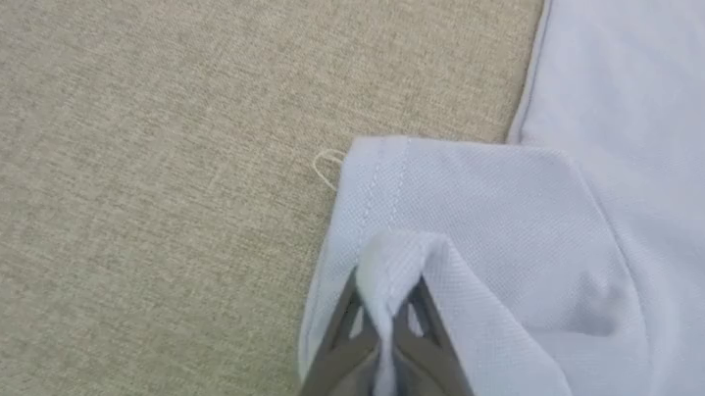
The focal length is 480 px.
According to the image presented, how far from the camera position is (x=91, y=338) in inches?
5.00

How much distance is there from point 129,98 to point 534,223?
0.14m

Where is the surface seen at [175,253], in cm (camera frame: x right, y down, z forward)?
(-5.1, 1.6, 13.9)

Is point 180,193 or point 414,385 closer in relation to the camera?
point 414,385

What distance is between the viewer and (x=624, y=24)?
20.6cm

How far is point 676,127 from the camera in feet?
0.61

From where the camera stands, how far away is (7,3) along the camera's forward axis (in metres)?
0.17

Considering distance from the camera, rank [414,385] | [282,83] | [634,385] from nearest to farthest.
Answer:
[414,385] < [634,385] < [282,83]

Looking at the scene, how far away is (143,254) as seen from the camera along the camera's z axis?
0.453ft

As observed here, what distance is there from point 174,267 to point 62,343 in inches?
1.36

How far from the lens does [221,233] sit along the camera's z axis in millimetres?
143

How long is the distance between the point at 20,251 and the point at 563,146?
6.89 inches

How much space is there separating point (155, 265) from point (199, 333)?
0.02 metres

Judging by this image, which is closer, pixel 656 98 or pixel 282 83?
pixel 282 83

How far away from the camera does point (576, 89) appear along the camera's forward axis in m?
0.18

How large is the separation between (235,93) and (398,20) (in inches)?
2.75

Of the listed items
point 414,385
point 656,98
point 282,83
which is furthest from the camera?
point 656,98

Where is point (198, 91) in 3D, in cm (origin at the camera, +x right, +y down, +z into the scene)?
(-5.1, -3.5, 16.4)

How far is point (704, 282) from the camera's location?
0.516 ft

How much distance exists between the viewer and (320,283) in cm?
13.7

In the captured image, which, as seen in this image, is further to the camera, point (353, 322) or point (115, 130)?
point (115, 130)

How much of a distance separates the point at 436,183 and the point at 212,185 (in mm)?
70

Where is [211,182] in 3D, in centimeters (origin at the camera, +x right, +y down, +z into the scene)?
(-4.3, -0.5, 15.0)
